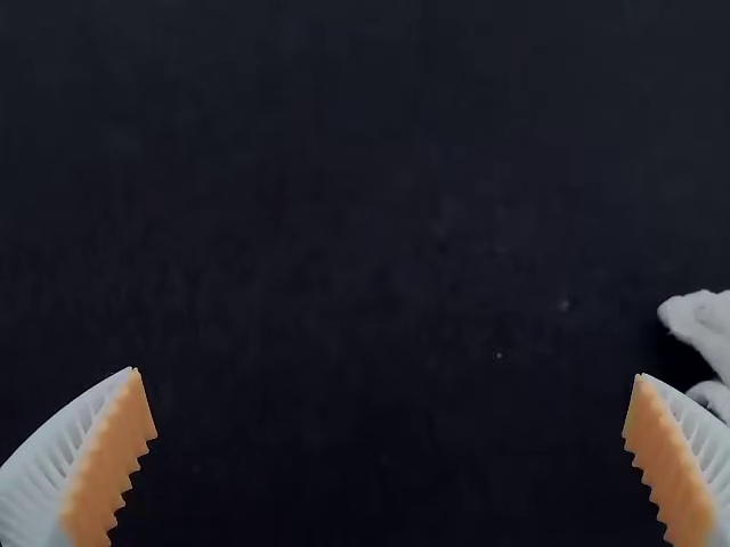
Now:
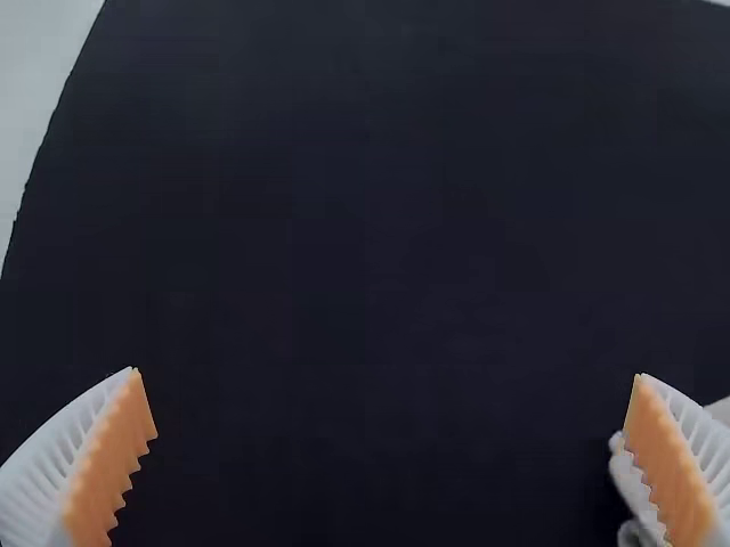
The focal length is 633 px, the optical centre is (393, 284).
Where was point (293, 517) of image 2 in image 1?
[252, 399]
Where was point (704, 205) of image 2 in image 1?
[712, 63]
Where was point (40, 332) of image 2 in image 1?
out of view
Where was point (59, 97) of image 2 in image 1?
out of view
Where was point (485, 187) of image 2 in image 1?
[474, 20]
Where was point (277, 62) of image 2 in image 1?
out of view
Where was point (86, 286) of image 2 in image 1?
[19, 142]
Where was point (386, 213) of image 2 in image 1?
[361, 42]
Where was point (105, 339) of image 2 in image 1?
[35, 196]
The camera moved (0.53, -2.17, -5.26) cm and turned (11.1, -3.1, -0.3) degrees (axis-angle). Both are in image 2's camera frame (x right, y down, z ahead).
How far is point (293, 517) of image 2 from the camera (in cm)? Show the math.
Match in image 1: (252, 399)
Lens distortion: too large to triangulate
Depth by eye ≈ 24.9 cm
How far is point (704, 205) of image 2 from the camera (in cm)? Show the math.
Match in image 1: (712, 63)
Lens distortion: too large to triangulate
Depth by eye ≈ 41.6 cm
